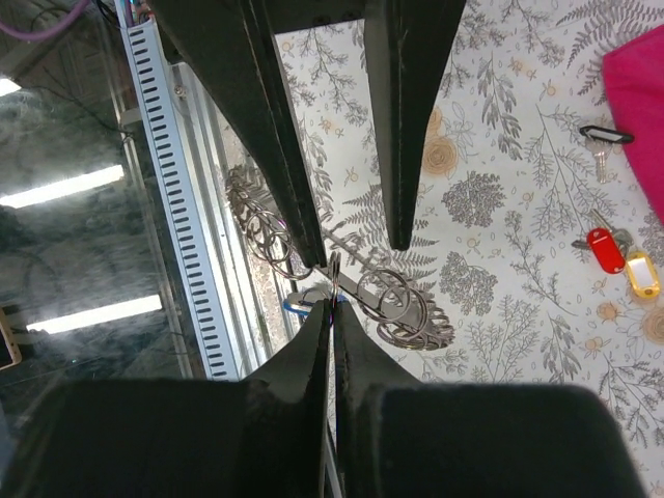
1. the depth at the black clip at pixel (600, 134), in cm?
39.2 cm
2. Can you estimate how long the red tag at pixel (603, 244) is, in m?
0.048 m
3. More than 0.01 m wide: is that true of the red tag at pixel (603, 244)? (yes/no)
yes
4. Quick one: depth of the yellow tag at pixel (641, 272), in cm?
40.2 cm
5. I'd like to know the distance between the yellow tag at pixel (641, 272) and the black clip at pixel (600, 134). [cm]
14.4 cm
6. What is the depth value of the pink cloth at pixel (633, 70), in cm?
36.8 cm
